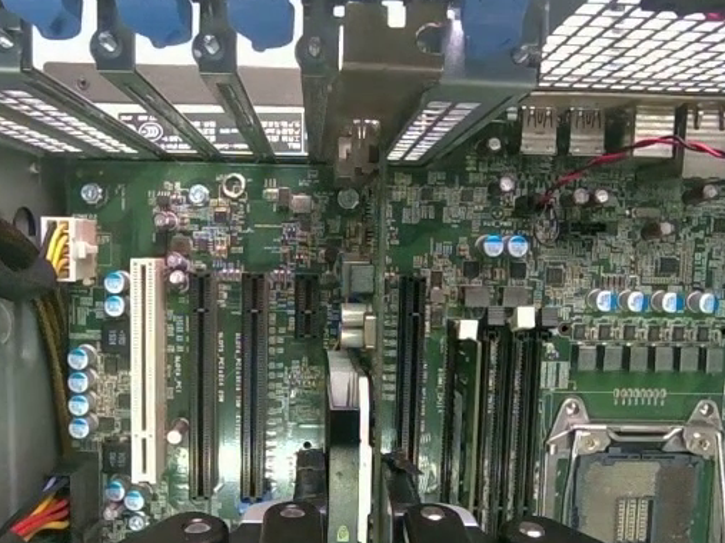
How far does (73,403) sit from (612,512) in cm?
22.1

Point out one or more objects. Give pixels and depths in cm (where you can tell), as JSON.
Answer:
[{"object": "gpu", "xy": [352, 517]}, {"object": "motherboard", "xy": [556, 245], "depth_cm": 22.9}]

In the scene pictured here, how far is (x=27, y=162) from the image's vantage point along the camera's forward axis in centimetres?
19.7

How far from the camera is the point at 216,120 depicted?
0.520 ft

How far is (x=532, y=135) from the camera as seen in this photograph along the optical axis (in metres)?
0.210

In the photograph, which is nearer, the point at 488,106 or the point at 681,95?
the point at 488,106

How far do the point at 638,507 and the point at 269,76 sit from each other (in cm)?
22.4

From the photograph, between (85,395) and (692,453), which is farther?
(692,453)

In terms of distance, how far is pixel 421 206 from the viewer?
0.225 metres

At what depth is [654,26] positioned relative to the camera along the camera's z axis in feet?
0.445

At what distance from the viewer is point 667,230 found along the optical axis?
0.221 m

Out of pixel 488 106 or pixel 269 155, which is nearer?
pixel 488 106

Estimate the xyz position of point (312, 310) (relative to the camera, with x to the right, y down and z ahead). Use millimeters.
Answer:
(-20, 15, 217)

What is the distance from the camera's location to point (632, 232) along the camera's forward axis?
23.1 cm

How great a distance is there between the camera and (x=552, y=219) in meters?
0.227

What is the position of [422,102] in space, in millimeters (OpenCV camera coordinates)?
(13, -38, 130)

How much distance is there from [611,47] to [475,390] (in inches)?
5.17

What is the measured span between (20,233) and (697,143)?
0.231 m
